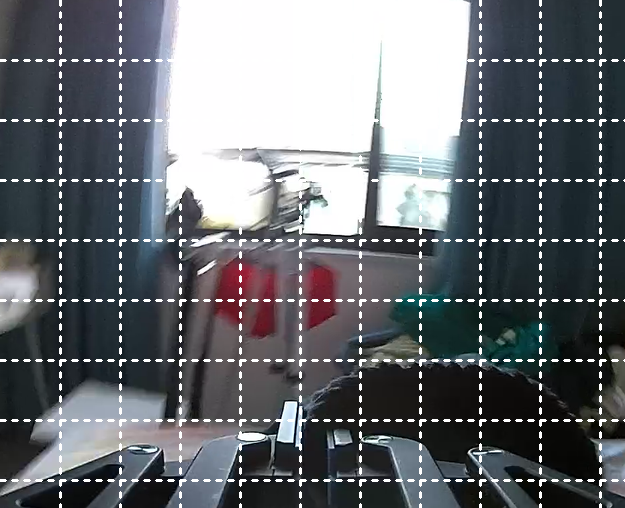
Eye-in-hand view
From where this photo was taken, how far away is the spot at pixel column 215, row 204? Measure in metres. 2.09
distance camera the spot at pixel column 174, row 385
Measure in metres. 1.18
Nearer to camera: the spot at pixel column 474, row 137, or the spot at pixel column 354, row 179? spot at pixel column 474, row 137
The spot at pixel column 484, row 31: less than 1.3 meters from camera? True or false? False.
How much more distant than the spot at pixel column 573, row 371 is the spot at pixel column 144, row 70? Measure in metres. 0.43
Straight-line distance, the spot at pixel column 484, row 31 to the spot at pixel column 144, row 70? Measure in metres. 1.35
